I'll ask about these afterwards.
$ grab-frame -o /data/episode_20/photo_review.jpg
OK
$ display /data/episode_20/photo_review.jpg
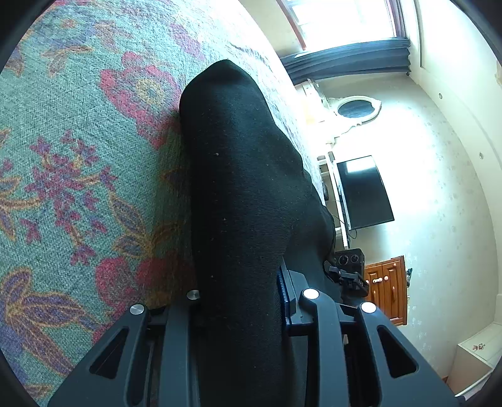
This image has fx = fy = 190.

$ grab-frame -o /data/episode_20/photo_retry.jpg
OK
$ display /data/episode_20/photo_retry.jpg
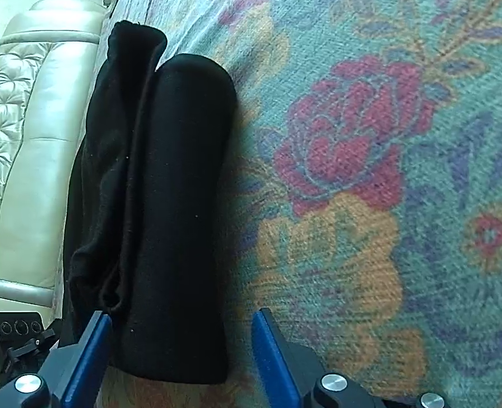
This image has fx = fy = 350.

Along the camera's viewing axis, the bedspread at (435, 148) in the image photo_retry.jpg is 0.07 m out.
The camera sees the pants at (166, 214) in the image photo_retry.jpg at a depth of 0.14 m.
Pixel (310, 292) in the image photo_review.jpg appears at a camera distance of 0.08 m.
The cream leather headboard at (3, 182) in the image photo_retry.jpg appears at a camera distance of 1.15 m.
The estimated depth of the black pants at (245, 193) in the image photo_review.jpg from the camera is 0.08 m.
